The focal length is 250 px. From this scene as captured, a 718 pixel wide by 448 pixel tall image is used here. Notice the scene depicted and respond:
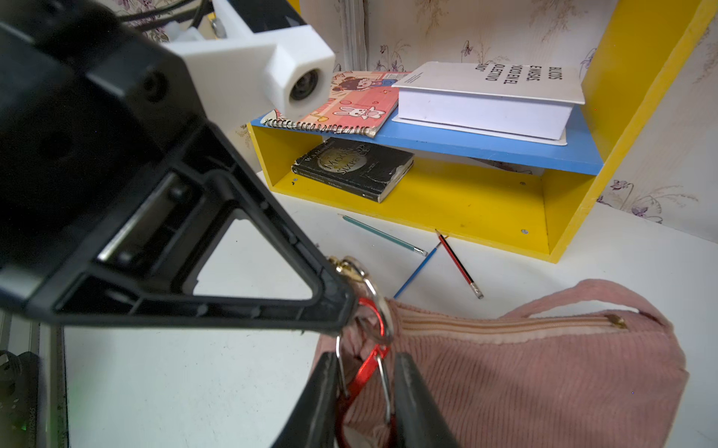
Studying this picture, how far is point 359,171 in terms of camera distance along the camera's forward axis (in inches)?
19.58

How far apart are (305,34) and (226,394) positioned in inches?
12.19

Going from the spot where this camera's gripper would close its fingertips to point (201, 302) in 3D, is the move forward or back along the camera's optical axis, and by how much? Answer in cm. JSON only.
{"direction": "back", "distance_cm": 2.3}

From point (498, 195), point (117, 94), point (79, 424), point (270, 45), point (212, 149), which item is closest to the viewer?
point (117, 94)

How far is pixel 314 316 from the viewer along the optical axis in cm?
8.7

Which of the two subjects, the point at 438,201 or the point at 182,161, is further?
the point at 438,201

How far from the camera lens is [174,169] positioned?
0.072 meters

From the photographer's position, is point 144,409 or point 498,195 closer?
point 144,409

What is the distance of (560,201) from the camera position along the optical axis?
1.162 ft

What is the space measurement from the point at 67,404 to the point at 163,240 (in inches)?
14.18

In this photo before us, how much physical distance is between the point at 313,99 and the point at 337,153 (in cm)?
43.0

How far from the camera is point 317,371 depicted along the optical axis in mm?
82

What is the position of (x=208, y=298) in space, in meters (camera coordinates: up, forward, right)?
(-0.021, 0.073, -0.045)

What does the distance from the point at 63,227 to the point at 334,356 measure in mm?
82

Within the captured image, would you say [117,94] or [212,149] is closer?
[117,94]

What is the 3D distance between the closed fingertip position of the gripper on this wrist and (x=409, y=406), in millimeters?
27

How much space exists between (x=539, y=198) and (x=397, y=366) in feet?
1.492

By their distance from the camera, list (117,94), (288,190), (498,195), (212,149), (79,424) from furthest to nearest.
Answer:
(288,190) → (498,195) → (79,424) → (212,149) → (117,94)

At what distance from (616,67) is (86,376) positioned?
0.680 metres

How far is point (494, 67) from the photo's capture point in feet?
1.267

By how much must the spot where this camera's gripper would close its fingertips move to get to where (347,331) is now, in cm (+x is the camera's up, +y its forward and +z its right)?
(1.2, 0.1, -0.6)

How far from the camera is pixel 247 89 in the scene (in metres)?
0.113

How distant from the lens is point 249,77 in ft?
0.362

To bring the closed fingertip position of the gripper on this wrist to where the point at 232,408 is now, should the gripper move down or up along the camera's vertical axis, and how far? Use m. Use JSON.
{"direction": "down", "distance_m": 0.124}

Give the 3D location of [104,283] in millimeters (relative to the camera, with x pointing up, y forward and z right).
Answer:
(-14, 61, -63)

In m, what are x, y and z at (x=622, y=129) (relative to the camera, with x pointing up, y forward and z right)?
(0.083, 0.240, 0.249)

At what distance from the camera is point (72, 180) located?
2.39 inches
